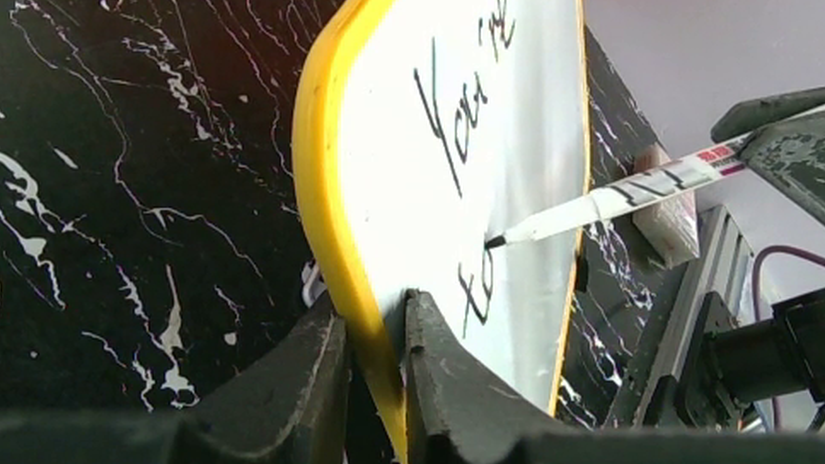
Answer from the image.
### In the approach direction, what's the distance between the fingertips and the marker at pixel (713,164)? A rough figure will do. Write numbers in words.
Fifty-seven millimetres

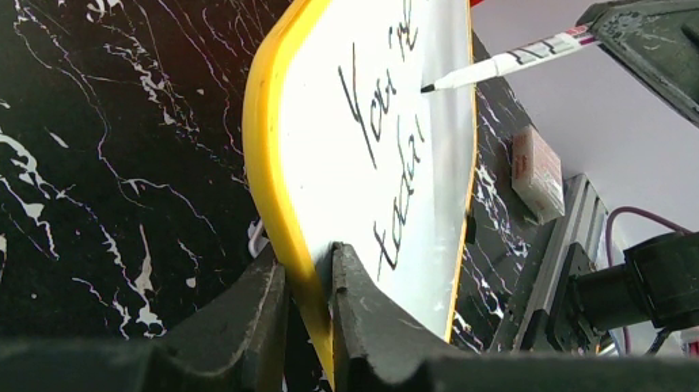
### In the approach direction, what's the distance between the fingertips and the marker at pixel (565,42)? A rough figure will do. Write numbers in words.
One hundred twenty-one millimetres

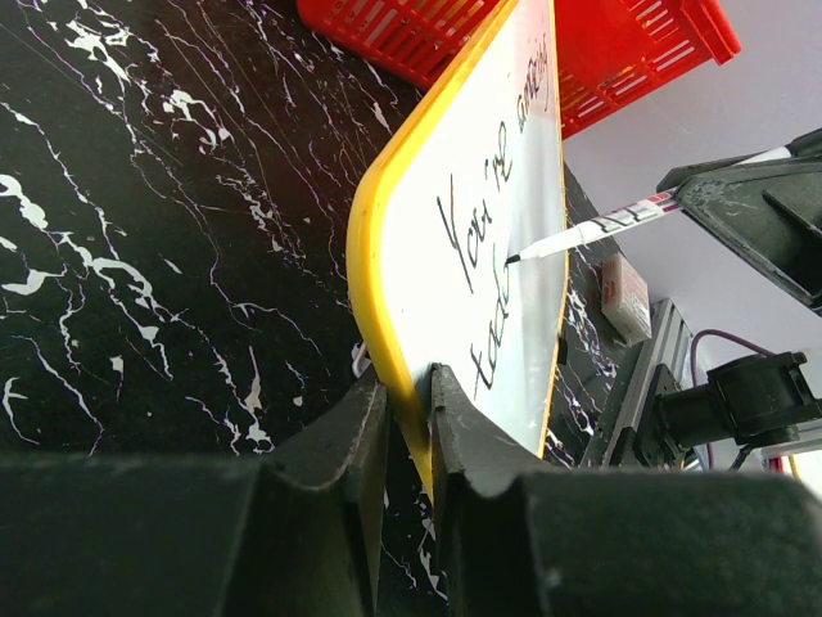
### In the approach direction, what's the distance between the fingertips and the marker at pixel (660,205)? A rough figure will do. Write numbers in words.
One hundred two millimetres

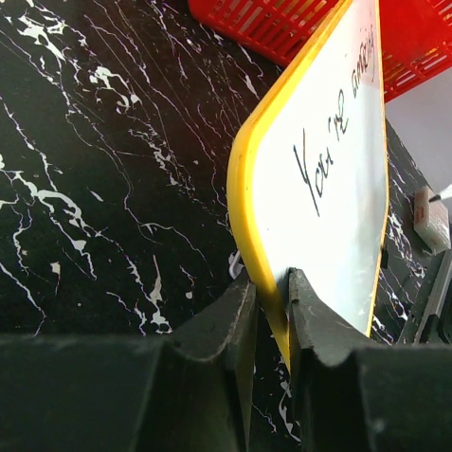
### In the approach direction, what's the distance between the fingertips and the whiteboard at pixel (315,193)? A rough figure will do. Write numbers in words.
Forty-six millimetres

